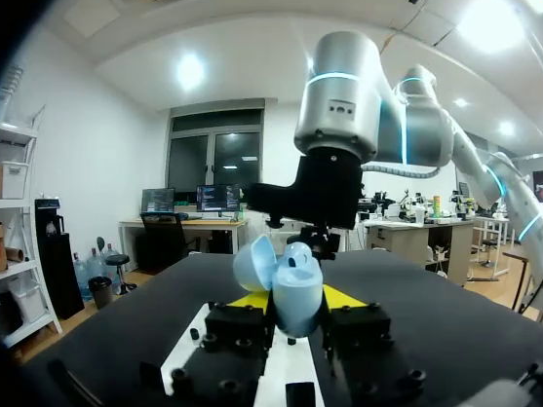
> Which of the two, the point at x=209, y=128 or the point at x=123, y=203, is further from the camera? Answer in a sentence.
Between the point at x=209, y=128 and the point at x=123, y=203, the more distant from the lens is the point at x=209, y=128.
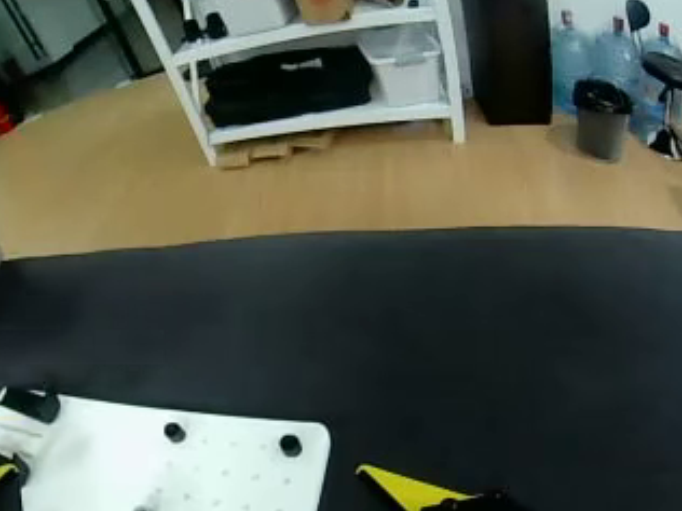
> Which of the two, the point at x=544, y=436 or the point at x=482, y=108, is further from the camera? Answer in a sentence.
Between the point at x=544, y=436 and the point at x=482, y=108, the more distant from the lens is the point at x=482, y=108.
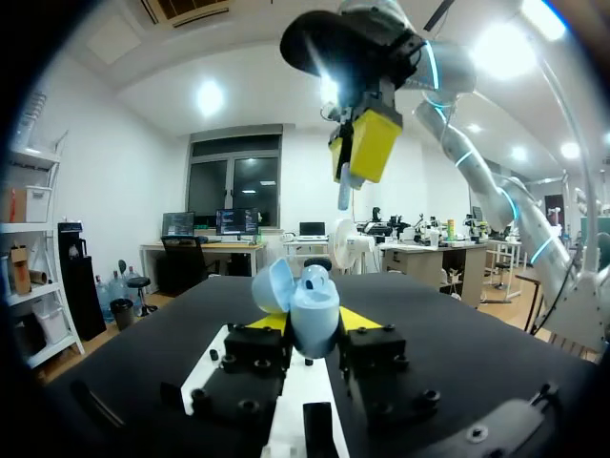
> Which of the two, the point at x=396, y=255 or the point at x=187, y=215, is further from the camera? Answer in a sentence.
Between the point at x=396, y=255 and the point at x=187, y=215, the more distant from the lens is the point at x=187, y=215.
